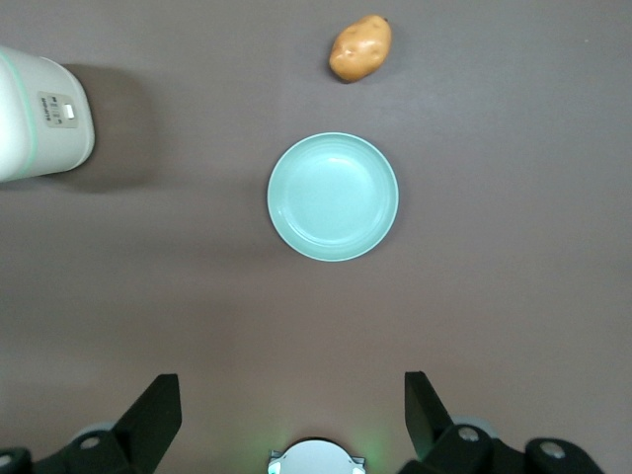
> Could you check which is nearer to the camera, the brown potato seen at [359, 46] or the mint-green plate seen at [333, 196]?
Going with the brown potato.
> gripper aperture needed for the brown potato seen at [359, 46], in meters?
About 0.092 m.
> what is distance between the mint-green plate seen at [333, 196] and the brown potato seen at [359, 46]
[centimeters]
Somewhere around 21.1 cm.
